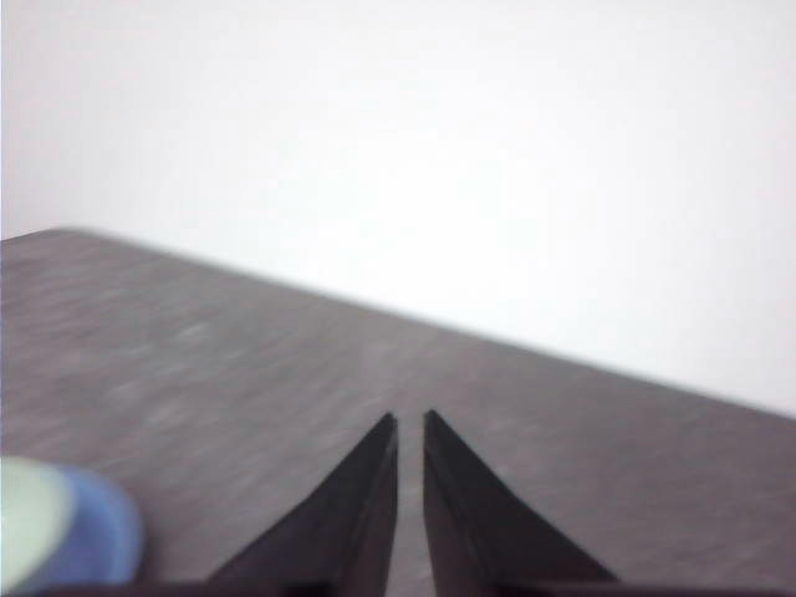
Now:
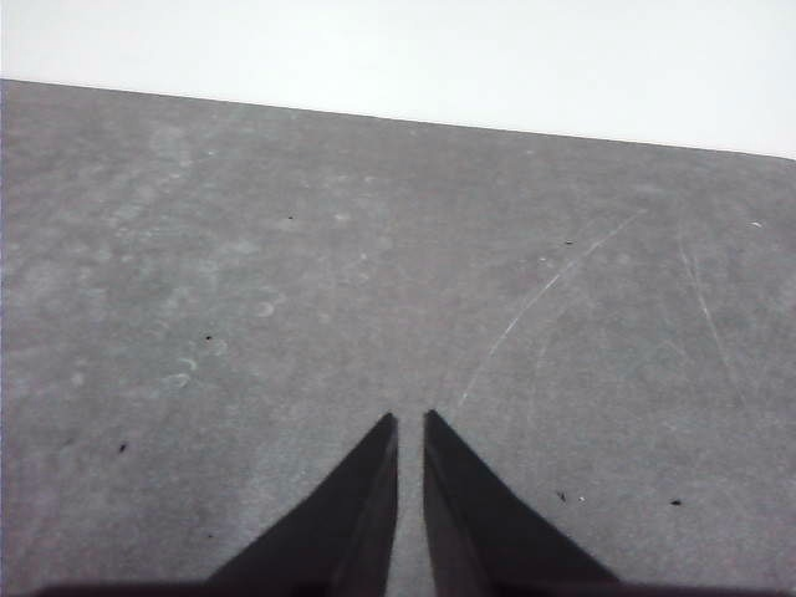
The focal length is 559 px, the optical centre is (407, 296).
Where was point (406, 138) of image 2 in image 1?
[575, 382]
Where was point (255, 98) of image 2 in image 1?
[449, 322]
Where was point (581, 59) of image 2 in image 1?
[761, 338]
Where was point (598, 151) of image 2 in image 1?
[774, 426]
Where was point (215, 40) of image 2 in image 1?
[428, 276]
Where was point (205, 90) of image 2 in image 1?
[411, 309]
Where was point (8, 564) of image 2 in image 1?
out of view
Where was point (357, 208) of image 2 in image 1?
[523, 462]
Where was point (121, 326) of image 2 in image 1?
hidden
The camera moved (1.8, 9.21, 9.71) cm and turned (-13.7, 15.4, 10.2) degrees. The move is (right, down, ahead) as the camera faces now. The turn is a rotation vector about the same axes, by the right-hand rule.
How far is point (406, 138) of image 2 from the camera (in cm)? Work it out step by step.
Same point in image 1: (575, 382)
Lens distortion: small
Without the rotation = (575, 382) rotated by (13.7, -15.4, -10.2) degrees = (420, 230)
Disparity in y = 230 - 138 = 92 px
Pixels from centre = 230 - 296 = -66 px
Depth = (focal length × move down - pixels from centre × move ahead) / disparity = (559 × 9.21 - (-66) × 9.71) / 92 = (5148.39 - (-640.86)) / 92 = 5789.25 / 92 = 62.9 cm
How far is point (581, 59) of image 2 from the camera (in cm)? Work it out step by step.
Same point in image 1: (761, 338)
Lens distortion: small
Without the rotation = (761, 338) rotated by (13.7, -15.4, -10.2) degrees = (573, 161)
Disparity in y = 161 - 59 = 102 px
Pixels from centre = 161 - 296 = -135 px
Depth = (focal length × move down - pixels from centre × move ahead) / disparity = (559 × 9.21 - (-135) × 9.71) / 102 = (5148.39 - (-1310.85)) / 102 = 6459.24 / 102 = 63.3 cm
